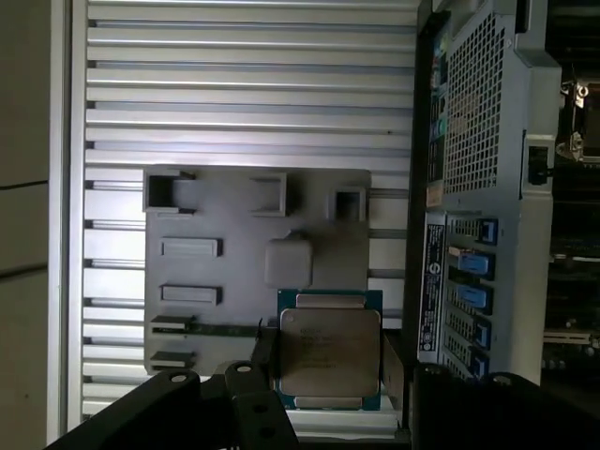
Comparing the spot at <269, 61> with the spot at <269, 266>, the nearer to the camera is the spot at <269, 266>.
In this image, the depth of the spot at <366, 283> is roughly 36 cm.
Of the spot at <500, 40> and the spot at <442, 84>, the one with the larger depth is the spot at <442, 84>.
In this image, the depth of the spot at <471, 97> is roughly 25 cm.
Looking through the camera, the spot at <389, 322> is about 37 cm away.
